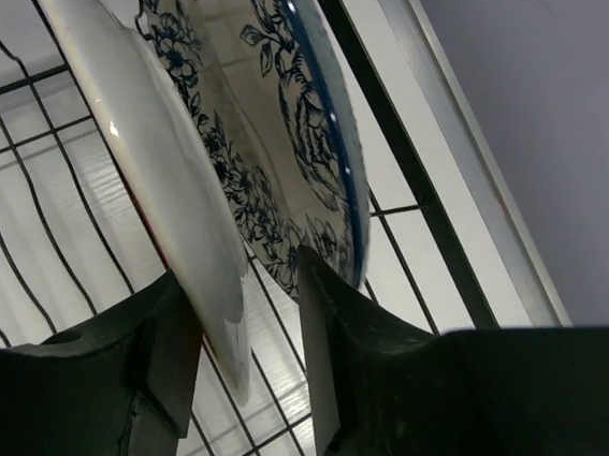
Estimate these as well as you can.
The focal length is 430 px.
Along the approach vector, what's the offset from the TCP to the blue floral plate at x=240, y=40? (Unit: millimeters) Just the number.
79
